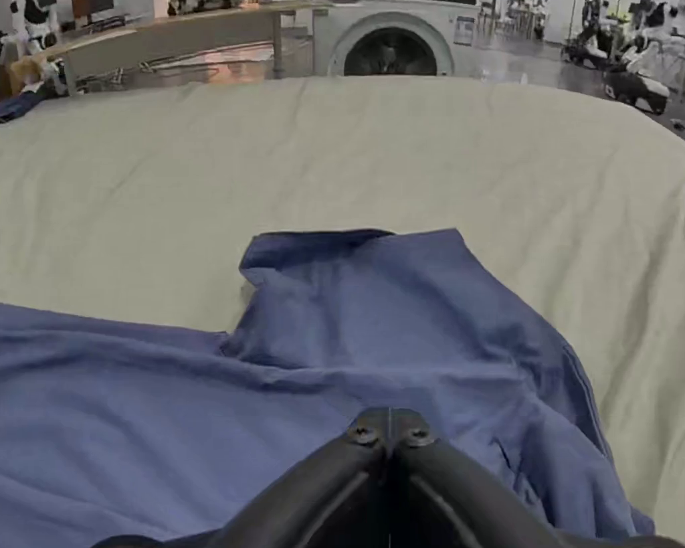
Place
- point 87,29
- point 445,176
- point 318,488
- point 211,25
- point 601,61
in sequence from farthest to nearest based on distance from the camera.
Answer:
point 601,61, point 87,29, point 211,25, point 445,176, point 318,488

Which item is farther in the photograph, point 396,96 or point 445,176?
point 396,96

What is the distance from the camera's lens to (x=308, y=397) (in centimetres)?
22.6

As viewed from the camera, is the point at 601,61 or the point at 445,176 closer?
the point at 445,176

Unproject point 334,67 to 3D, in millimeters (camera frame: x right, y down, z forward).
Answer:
(-47, -762, 1279)

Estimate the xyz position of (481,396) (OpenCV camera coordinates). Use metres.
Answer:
(0.081, 0.074, 0.208)

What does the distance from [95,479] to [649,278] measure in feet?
1.493

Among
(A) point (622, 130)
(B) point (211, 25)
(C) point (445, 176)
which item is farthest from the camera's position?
(B) point (211, 25)

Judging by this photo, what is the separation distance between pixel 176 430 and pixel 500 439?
0.625 ft

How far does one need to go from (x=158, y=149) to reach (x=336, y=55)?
99.7 cm

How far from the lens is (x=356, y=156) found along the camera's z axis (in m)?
0.453

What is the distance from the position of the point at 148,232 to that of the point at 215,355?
0.579ft

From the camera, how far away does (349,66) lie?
129.0 cm

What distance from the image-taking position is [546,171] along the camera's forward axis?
1.386 feet

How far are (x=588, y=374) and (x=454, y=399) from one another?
0.097 meters

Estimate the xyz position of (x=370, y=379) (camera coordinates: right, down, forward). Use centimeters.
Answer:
(1.6, 6.4, 22.7)

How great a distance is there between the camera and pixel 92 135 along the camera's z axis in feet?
1.908

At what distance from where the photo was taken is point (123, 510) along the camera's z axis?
0.564ft

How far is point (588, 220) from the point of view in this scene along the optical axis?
13.39 inches

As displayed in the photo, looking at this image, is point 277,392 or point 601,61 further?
point 601,61

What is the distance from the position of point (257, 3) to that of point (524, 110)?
102.1 cm

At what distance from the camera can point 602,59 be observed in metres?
4.416

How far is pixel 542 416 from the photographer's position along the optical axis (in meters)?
0.188
